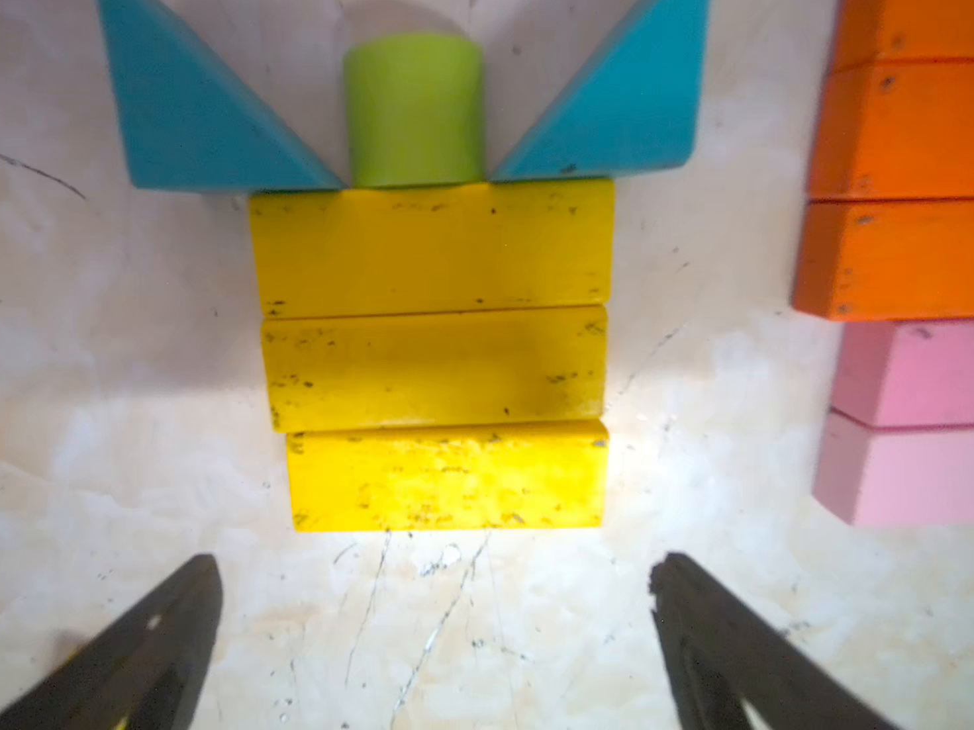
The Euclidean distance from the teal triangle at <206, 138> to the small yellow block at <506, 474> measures 4 inches.
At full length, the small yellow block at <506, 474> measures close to 4 inches.
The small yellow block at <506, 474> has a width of 1 inch.
